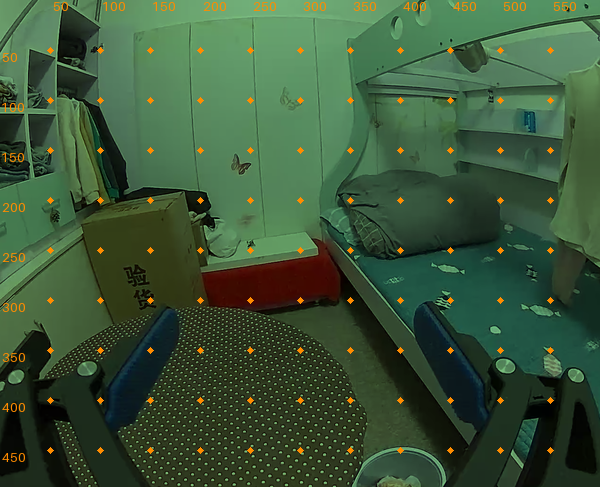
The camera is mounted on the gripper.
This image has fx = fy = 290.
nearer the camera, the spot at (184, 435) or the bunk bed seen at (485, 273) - The spot at (184, 435)
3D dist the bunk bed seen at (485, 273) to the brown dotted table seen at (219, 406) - 1.25 m
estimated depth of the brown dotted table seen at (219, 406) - 0.37 m
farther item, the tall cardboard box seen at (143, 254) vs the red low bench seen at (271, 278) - The red low bench
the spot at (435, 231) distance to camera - 1.38 m
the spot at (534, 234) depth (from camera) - 1.42 m
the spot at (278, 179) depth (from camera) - 1.85 m
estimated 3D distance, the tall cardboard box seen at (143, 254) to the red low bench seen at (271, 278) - 0.76 m
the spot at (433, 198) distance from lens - 1.43 m
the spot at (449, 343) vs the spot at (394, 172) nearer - The spot at (449, 343)
